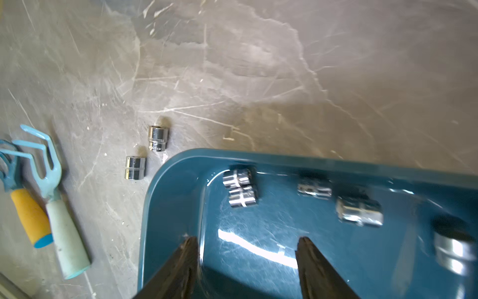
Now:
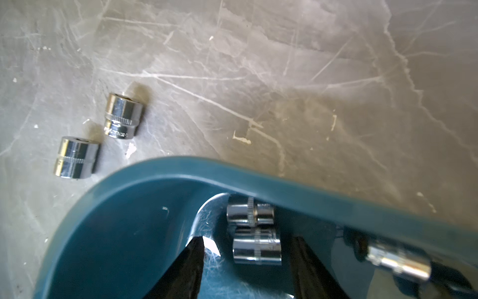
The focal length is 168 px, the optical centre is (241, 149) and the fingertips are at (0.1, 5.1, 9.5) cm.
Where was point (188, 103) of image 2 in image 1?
[194, 122]
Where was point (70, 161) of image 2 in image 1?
[132, 169]
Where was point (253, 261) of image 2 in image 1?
[242, 206]
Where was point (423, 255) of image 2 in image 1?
[327, 182]
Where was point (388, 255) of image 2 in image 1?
[308, 187]
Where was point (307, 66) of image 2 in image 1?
[259, 87]
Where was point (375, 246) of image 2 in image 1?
[301, 183]
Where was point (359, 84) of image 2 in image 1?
[290, 92]
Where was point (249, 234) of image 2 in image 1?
[237, 190]
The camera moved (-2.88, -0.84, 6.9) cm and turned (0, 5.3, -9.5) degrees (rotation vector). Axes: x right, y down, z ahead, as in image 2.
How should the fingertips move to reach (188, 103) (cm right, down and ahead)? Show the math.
Match in image 1: (194, 122)
Lens distortion: small
Corrected for the turn = (194, 122) rotated by (0, -5.3, 9.5) degrees = (182, 112)
Shift in y = 112 - 103 = 9 px, too small to triangulate
Estimated depth ≈ 11.9 cm
Right of the camera ≈ -3.7 cm
Down from the camera ≈ -3.1 cm
From the fingertips = (right, down, depth) - fingertips = (-3.7, -3.1, 11.9) - (0.1, 5.1, 9.5) = (-3.8, -8.2, 2.4) cm
Between the fingers? no
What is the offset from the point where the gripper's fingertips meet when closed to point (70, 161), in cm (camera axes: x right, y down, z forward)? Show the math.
Match in image 1: (132, 169)
Lens distortion: small
Corrected for the turn = (132, 169) rotated by (0, -5.3, 9.5) degrees = (106, 150)
Shift in x = 106 - 70 = 36 px
Pixels from centre = 106 - 241 = -135 px
Depth = (focal length · move right - pixels from centre · move ahead) / shift = (168 · (-2.88) - (-135) · 6.9) / 36 = (-483.84 - (-931.5)) / 36 = 447.66 / 36 = 12.4 cm
Right of the camera = (x - centre x) · depth / focal length = (70 - 241) · 12.4 / 168 = -12.6 cm
Down from the camera = (y - centre y) · depth / focal length = (161 - 149) · 12.4 / 168 = 0.9 cm
From the fingertips = (right, down, depth) - fingertips = (-12.6, 0.9, 12.4) - (0.1, 5.1, 9.5) = (-12.7, -4.2, 2.9) cm
Between the fingers? no
